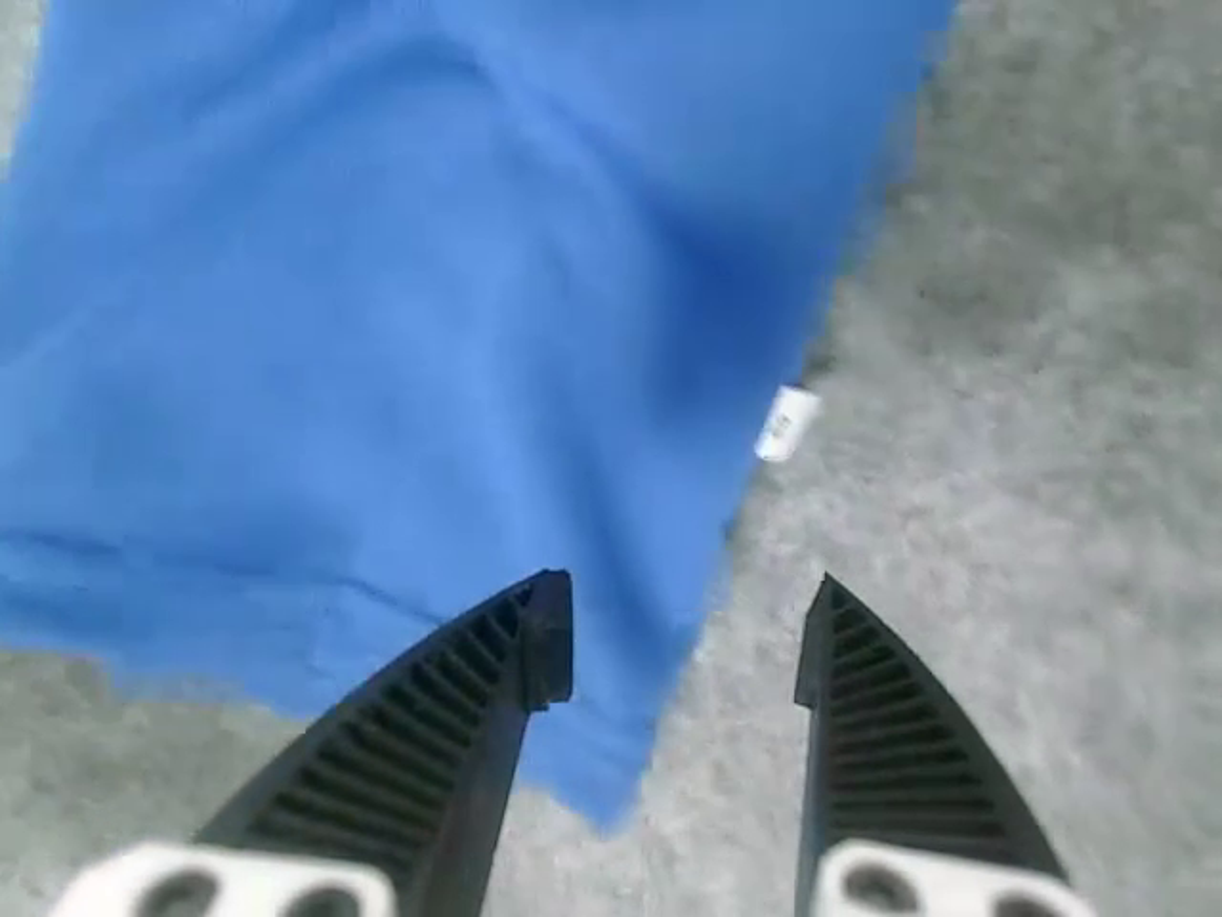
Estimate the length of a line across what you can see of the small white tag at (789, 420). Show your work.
Actual size ≈ 1.6 cm
Opposite edges: (774, 460), (803, 388)
Apparent size = √((803 - 774)² + (460 - 388)²) = 78 px
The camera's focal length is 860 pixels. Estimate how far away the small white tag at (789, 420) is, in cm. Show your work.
Depth = focal length × actual size / apparent size = 860 × 1.6 / 78 = 17.6 cm
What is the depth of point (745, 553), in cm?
18.3
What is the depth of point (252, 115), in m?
0.17
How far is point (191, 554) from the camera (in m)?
0.20
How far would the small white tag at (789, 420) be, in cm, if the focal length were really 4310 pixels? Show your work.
Depth = focal length × actual size / apparent size = 4310 × 1.6 / 78 = 88.4 cm
